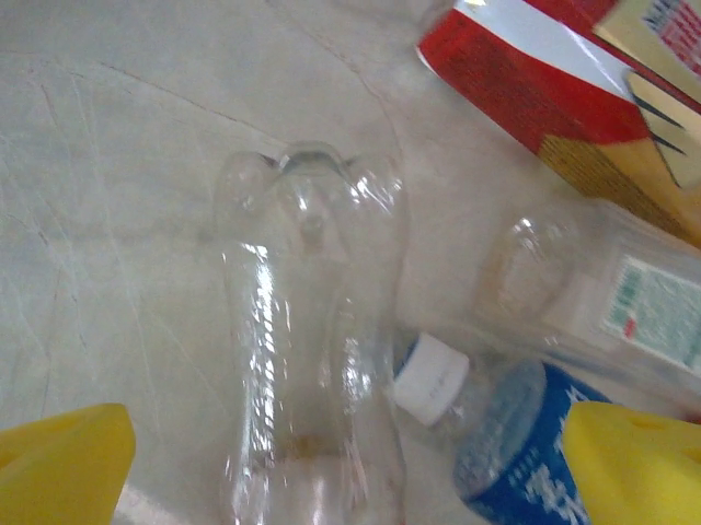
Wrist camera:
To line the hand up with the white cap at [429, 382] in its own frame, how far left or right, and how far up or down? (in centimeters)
3.1 centimeters to the right, then 3.6 centimeters down.
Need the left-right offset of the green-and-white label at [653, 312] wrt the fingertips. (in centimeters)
10.2 centimeters to the right.
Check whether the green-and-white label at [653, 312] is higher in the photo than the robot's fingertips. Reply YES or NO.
YES.
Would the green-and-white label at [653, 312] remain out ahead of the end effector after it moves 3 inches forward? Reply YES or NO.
NO.
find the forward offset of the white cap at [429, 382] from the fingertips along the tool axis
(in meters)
Approx. 0.055 meters.
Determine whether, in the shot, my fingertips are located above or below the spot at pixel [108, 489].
Above.
